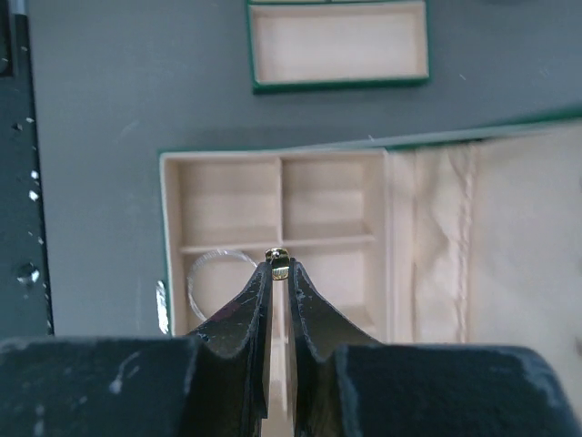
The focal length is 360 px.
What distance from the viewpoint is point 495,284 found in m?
0.22

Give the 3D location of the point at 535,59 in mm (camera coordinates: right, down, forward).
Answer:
(236, -157, 341)

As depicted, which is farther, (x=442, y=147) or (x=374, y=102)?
(x=374, y=102)

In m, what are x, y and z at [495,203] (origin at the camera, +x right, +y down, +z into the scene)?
(0.124, -0.011, 0.215)

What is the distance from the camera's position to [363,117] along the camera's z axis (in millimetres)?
324

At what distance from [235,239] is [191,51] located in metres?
0.17

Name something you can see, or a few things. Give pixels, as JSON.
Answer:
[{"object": "green box", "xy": [165, 228]}, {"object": "thin silver bracelet hoop", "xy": [207, 265]}]

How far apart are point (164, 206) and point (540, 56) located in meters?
0.37

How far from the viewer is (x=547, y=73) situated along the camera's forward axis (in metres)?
0.34

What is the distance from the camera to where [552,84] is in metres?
0.34

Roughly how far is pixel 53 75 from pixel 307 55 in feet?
0.70

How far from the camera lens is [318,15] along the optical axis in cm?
30.5

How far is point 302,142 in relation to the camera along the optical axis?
1.044 feet

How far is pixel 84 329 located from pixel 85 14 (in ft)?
0.87

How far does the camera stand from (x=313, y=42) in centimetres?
30.9

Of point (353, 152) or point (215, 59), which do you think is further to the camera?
point (215, 59)

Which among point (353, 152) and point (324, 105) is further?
point (324, 105)

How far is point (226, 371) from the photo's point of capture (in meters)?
0.04
